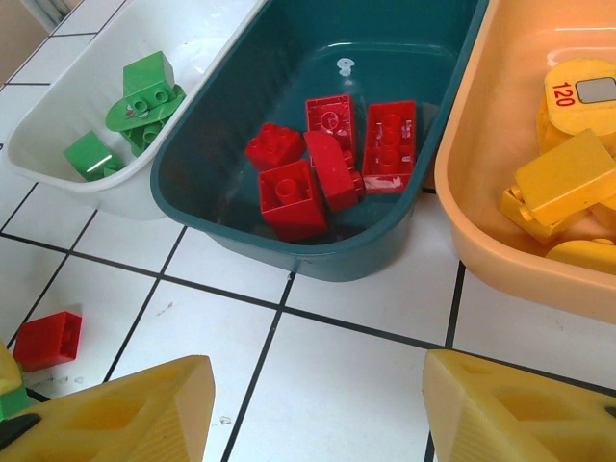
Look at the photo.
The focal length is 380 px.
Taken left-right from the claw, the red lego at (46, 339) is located 180 millimeters to the left.
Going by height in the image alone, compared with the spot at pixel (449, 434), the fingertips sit higher.
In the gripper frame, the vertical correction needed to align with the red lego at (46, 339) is 106 millimeters down.
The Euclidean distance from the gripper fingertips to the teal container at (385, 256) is 127 millimeters.
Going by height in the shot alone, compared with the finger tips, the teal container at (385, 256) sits higher.
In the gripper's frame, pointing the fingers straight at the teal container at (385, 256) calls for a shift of 41 millimeters to the right and 32 millimeters down.
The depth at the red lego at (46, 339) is 256 millimeters.
